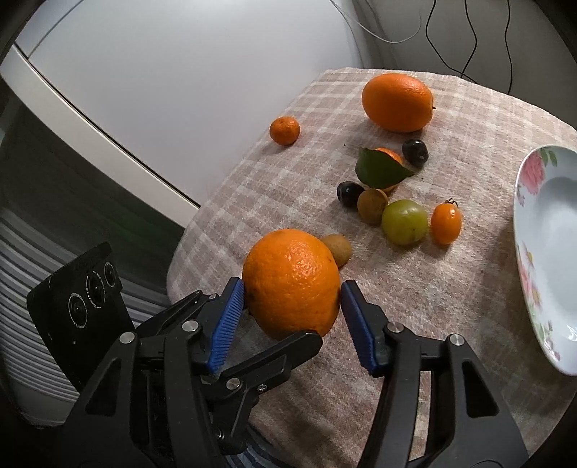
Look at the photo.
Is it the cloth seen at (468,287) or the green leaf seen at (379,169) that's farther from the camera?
The green leaf

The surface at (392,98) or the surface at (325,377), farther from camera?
The surface at (392,98)

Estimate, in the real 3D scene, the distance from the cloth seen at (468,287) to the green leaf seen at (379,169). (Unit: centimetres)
10.7 centimetres

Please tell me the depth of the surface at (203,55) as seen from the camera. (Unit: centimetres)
23.0 centimetres

